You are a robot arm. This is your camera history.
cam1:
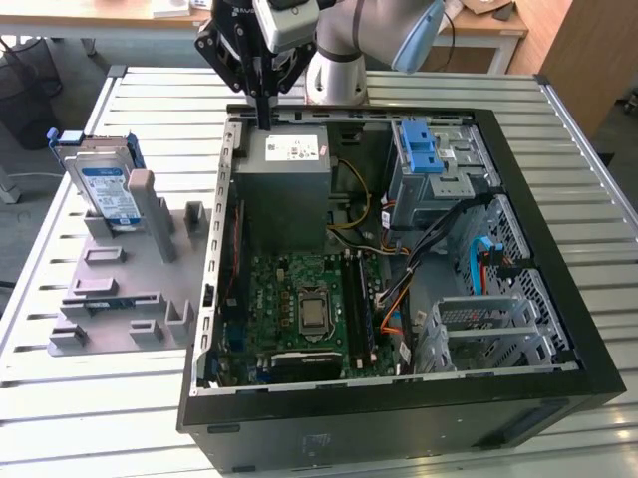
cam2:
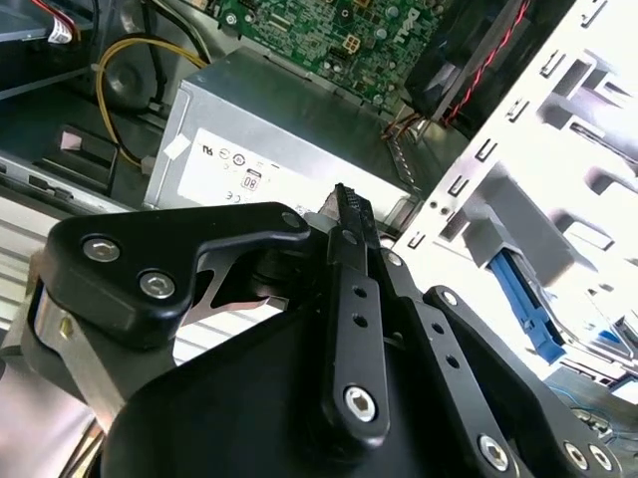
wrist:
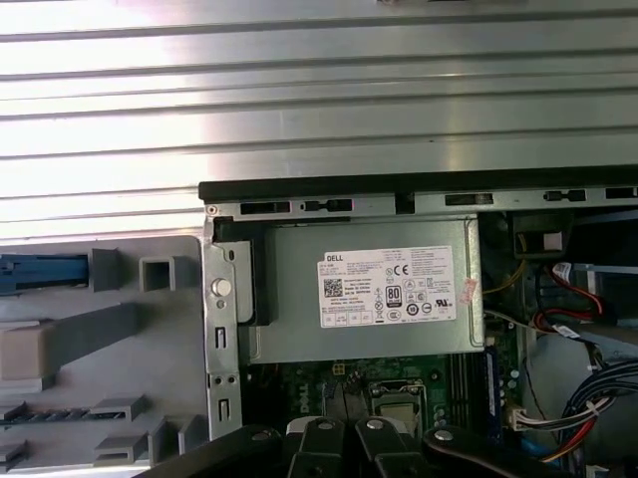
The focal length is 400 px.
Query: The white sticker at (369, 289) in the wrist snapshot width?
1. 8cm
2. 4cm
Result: 2
